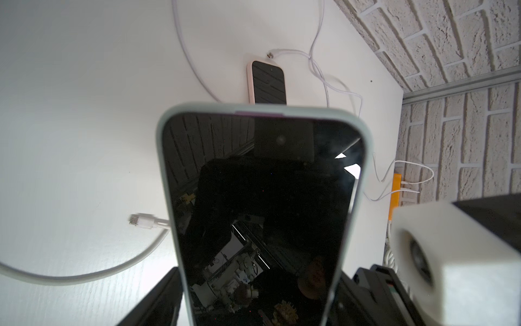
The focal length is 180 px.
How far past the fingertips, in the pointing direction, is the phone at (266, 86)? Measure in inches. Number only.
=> 10.5
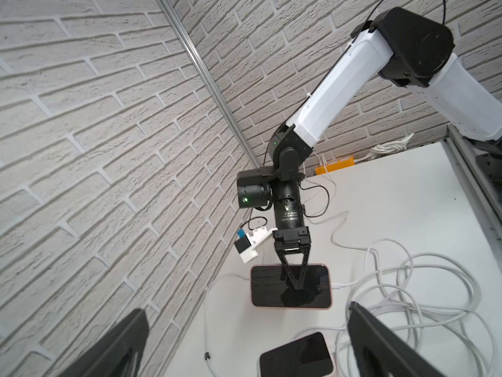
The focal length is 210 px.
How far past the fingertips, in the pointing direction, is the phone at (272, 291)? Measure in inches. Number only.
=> 8.7
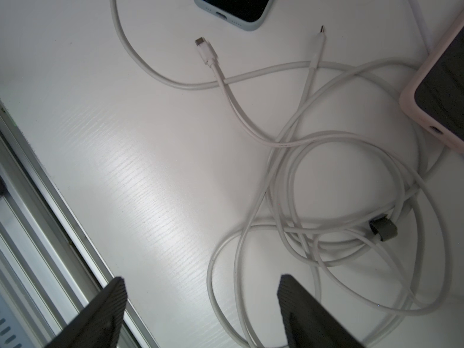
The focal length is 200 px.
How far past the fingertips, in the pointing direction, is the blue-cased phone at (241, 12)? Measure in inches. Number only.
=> 6.8
